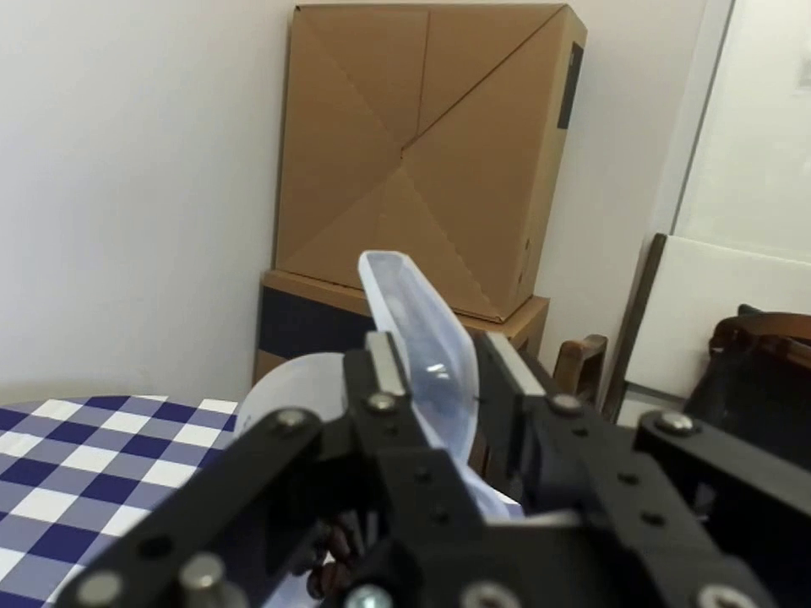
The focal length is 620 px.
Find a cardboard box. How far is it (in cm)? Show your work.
Position in the image: (430, 89)
Edges: (285, 119), (558, 167)
Size in pixels = sqrt((558 - 285)^2 + (167 - 119)^2) = 277 px
Real size ≈ 54.1 cm
Depth = focal length * real size / size in pixels = 620 * 54.1 / 277 = 121.1 cm
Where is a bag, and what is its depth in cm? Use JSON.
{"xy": [775, 395], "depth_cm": 103.0}
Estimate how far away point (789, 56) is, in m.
1.247
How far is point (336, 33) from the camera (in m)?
1.181
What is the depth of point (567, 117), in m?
1.178
